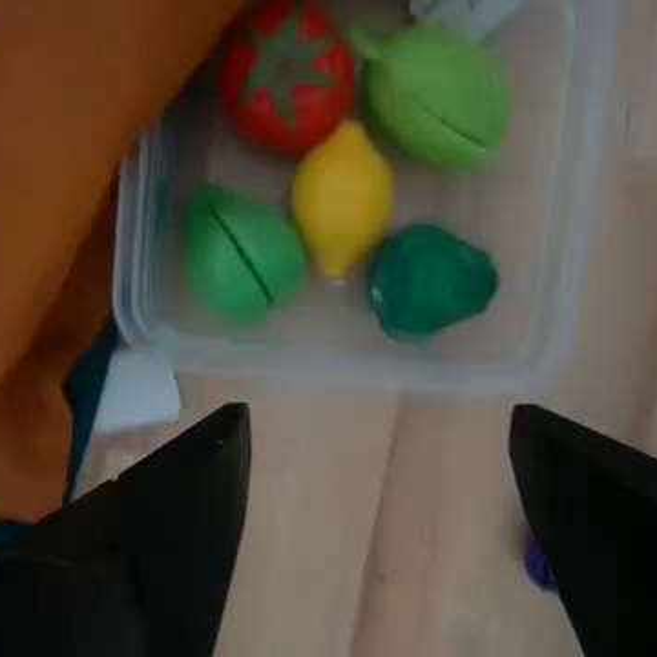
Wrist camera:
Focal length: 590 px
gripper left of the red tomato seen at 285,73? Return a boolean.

false

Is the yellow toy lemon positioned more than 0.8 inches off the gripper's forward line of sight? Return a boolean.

true

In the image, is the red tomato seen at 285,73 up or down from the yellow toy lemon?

up

